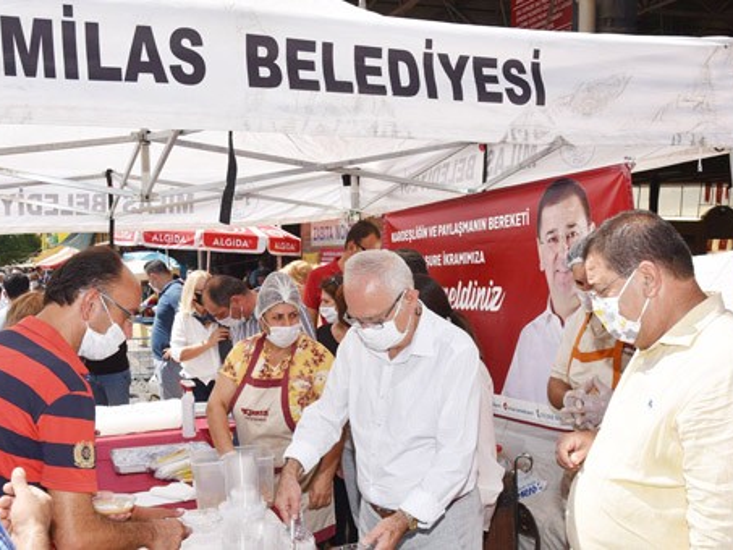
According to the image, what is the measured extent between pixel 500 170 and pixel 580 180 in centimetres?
61

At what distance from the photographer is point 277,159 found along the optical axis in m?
4.23

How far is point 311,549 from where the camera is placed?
2.20 m

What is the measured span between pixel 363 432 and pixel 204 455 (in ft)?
1.98

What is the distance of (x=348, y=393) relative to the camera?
285 cm

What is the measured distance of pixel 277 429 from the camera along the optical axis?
10.9 ft

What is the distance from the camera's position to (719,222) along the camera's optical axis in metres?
25.7

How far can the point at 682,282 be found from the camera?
6.45 feet

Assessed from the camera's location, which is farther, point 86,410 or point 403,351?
point 403,351

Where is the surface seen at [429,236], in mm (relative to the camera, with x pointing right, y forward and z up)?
(390, 4641, 235)

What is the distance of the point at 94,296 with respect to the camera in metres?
2.28

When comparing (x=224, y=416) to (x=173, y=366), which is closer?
(x=224, y=416)

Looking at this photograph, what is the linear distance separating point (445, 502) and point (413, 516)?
119mm

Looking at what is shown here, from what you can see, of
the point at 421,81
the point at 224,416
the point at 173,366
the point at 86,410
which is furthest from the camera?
the point at 173,366

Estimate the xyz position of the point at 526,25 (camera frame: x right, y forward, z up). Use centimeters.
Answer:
(135, 634, 211)

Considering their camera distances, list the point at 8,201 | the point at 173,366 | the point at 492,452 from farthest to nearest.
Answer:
the point at 173,366 > the point at 8,201 > the point at 492,452

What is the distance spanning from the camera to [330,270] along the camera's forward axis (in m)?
5.84

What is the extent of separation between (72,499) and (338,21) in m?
1.56

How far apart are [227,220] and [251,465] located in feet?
3.76

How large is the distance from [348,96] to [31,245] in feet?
214

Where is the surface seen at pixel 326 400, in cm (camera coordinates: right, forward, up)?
(-16, 291, -49)

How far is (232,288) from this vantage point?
534 centimetres

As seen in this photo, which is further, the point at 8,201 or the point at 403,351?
the point at 8,201
